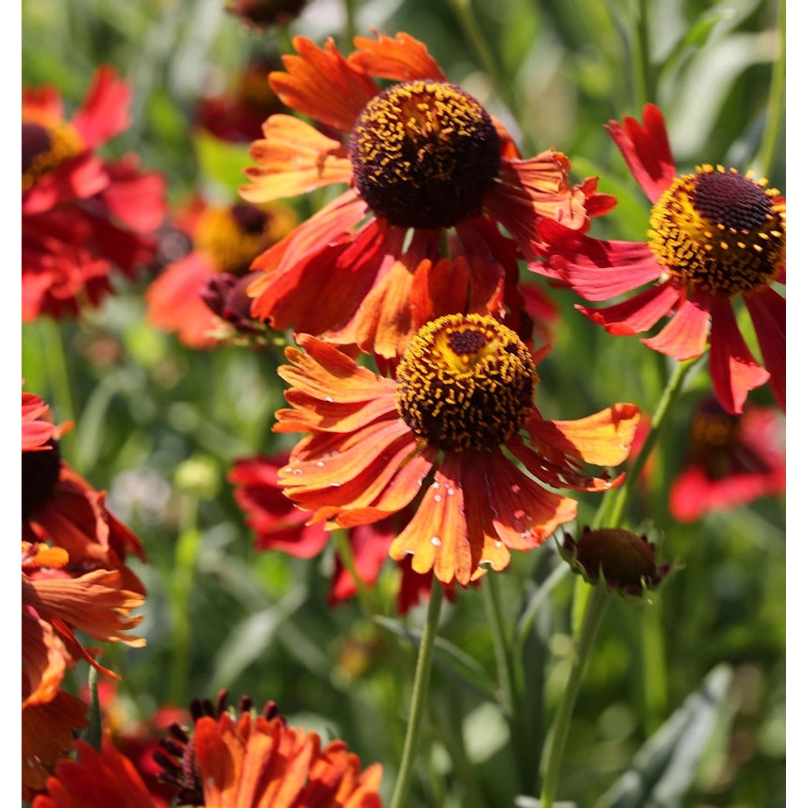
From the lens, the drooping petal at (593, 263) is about 23.6 centimetres away.
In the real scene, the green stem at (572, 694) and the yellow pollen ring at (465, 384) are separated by 4.2 centimetres, point to point.
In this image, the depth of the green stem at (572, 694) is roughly 22.6 centimetres.
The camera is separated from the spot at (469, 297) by 24.2 centimetres.
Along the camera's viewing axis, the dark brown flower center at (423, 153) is 24.2 centimetres out.
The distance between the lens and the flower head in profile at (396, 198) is 24.6 centimetres.
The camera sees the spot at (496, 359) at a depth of 22.5 centimetres.
